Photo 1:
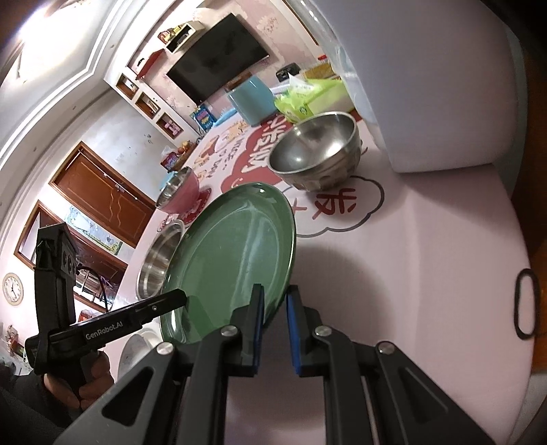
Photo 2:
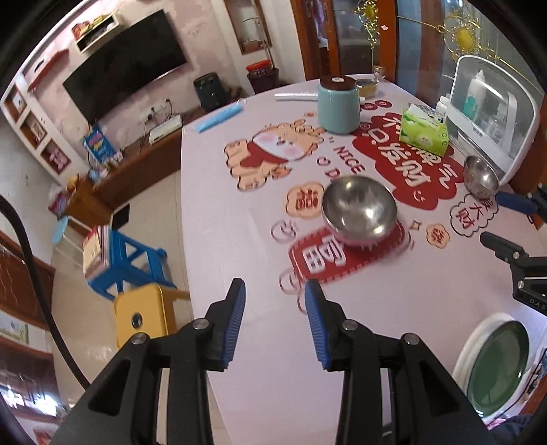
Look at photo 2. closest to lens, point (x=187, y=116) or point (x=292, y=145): point (x=292, y=145)
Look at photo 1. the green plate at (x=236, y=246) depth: 18.5 cm
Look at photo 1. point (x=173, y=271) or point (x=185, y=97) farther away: point (x=185, y=97)
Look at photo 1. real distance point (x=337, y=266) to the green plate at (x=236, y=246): 9.2 cm
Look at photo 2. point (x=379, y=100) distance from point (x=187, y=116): 163.6 cm
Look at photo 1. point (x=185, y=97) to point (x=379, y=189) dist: 273.5 cm
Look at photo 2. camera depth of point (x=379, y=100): 54.5 cm
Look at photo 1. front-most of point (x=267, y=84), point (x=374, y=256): point (x=374, y=256)
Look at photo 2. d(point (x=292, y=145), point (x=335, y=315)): 47.3 cm
